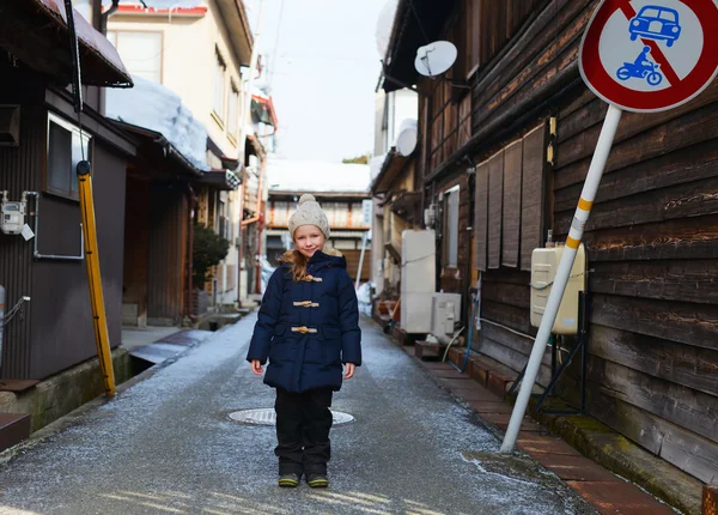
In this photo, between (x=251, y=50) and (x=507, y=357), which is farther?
(x=251, y=50)

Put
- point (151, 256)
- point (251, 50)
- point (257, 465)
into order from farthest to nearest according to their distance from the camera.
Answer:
point (251, 50) > point (151, 256) > point (257, 465)

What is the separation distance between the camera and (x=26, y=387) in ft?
20.6

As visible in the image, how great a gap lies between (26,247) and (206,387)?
109 inches

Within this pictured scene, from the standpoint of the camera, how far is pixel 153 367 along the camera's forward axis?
10.2 metres

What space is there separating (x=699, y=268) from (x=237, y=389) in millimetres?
5346

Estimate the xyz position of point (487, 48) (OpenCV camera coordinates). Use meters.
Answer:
(1.83, -2.97, 11.29)

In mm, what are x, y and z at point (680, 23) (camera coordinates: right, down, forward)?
(1739, -1266, 4301)

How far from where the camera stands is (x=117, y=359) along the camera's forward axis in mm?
9453

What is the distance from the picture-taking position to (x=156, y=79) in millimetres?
18781

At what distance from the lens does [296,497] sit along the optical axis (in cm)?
445

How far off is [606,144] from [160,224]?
1202 cm

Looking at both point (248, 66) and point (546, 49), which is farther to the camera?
point (248, 66)

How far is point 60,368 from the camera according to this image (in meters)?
7.39

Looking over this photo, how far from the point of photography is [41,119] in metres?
6.80

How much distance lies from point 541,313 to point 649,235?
5.32ft

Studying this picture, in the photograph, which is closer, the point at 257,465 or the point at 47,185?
the point at 257,465

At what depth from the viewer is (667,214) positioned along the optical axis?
498 cm

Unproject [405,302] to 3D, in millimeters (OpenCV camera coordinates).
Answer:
(785, 765, 13539)

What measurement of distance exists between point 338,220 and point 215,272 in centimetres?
1834

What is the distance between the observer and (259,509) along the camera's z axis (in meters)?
4.19

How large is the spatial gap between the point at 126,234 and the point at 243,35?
27.7 ft

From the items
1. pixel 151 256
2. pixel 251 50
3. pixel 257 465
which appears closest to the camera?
pixel 257 465
